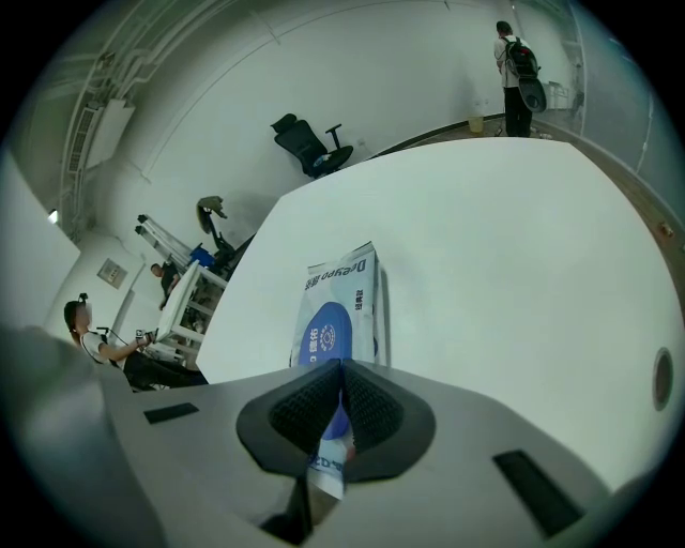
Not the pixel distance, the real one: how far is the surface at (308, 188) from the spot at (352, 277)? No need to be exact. 44 centimetres
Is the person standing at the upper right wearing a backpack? Yes, a dark one.
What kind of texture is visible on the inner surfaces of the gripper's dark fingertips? The inner surfaces have a fine, bumpy grid-like texture.
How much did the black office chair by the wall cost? The photo can't show that.
